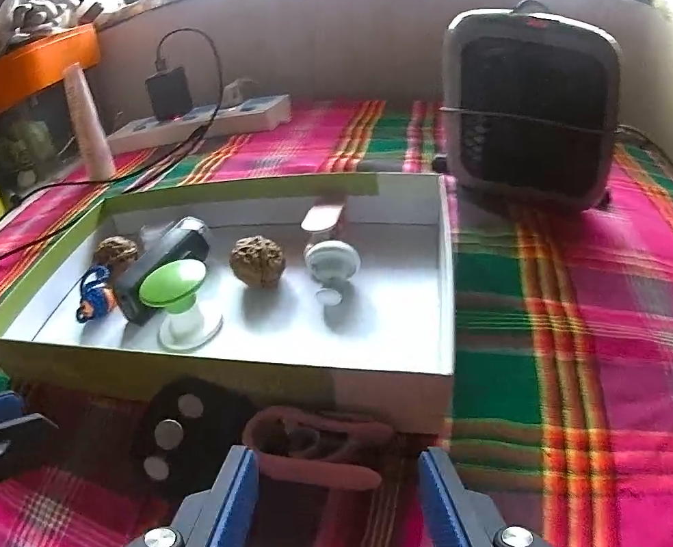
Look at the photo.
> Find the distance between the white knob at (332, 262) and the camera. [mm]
206
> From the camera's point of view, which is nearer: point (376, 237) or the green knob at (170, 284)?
green knob at (170, 284)
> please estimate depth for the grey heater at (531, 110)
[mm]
231
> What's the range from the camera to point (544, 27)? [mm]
204
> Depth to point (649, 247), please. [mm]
232
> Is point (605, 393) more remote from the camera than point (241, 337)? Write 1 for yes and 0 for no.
0
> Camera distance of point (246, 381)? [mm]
141
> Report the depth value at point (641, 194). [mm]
296
